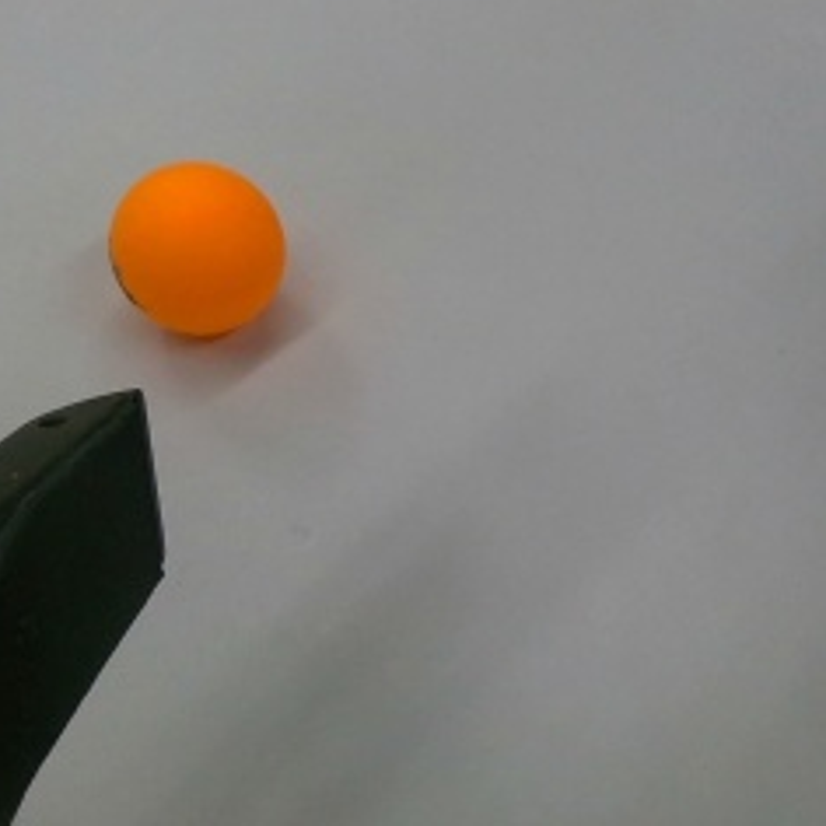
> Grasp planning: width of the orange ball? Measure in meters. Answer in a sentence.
For the orange ball, the width is 0.040 metres.
